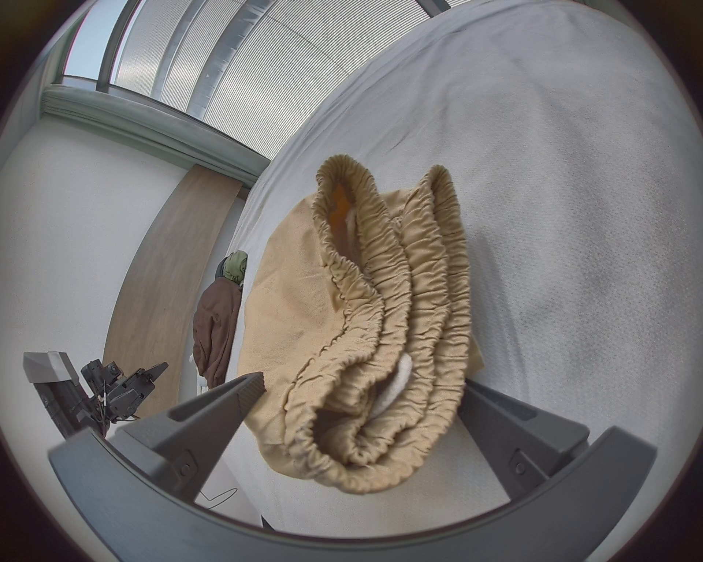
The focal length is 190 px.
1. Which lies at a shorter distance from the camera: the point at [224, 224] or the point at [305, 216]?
the point at [305, 216]
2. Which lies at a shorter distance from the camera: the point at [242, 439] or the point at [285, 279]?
the point at [285, 279]
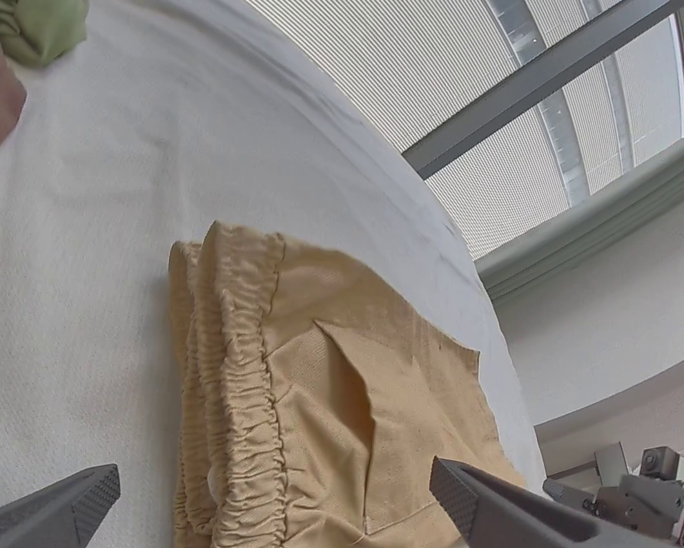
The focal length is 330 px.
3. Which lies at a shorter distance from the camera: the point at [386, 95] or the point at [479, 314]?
the point at [479, 314]
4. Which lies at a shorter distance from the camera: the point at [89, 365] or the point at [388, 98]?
the point at [89, 365]
